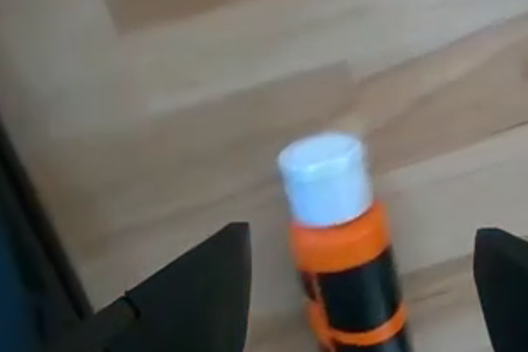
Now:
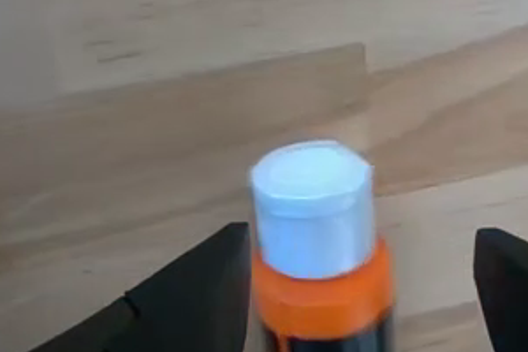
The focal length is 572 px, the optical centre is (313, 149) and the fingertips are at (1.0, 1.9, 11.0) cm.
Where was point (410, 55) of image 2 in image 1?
[383, 64]
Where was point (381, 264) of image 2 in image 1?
[379, 212]
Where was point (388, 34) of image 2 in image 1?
[364, 51]
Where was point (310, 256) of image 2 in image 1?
[325, 207]
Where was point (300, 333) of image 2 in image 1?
[324, 268]
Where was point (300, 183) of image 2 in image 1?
[312, 157]
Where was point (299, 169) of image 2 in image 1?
[311, 150]
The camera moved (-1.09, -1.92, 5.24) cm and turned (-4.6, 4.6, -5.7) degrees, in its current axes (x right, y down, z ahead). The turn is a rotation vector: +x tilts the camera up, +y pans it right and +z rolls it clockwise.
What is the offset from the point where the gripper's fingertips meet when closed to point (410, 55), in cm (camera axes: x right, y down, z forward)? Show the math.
Same point in image 1: (383, 64)
Lens distortion: small
With the camera's turn undone = (383, 64) rotated by (4.6, -4.6, 5.7) degrees = (348, 22)
Parallax in x = 348 - 410 = -62 px
Pixels from centre = 348 - 313 = 35 px
Depth = (focal length * move right - pixels from centre * move ahead) / parallax = (572 * (-1.09) - 35 * 5.24) / (-62) = (-623.48 - 183.4) / (-62) = -806.88 / (-62) = 13.0 cm
Right of the camera = (x - centre x) * depth / focal length = (410 - 313) * 13.0 / 572 = 2.2 cm
Down from the camera = (y - centre y) * depth / focal length = (55 - 149) * 13.0 / 572 = -2.1 cm
From the fingertips = (right, down, depth) - fingertips = (2.2, -2.1, 13.0) - (1.0, 1.9, 11.0) = (1.2, -4.0, 2.0) cm
If I closed now, would that point be between the fingertips? no
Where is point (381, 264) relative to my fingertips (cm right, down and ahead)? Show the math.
Same point in image 1: (379, 212)
Lens distortion: small
With the camera's turn undone = (379, 212) rotated by (4.6, -4.6, 5.7) degrees = (328, 170)
Parallax in y = 170 - 264 = -94 px
Pixels from centre = 170 - 149 = 21 px
Depth = (focal length * move down - pixels from centre * move ahead) / parallax = (572 * (-1.92) - 21 * 5.24) / (-94) = (-1098.24 - 110.04) / (-94) = -1208.28 / (-94) = 12.9 cm
Right of the camera = (x - centre x) * depth / focal length = (381 - 313) * 12.9 / 572 = 1.5 cm
Down from the camera = (y - centre y) * depth / focal length = (264 - 149) * 12.9 / 572 = 2.6 cm
From the fingertips = (right, down, depth) - fingertips = (1.5, 2.6, 12.9) - (1.0, 1.9, 11.0) = (0.5, 0.7, 1.9) cm
If I closed now, would that point be between the fingertips? no
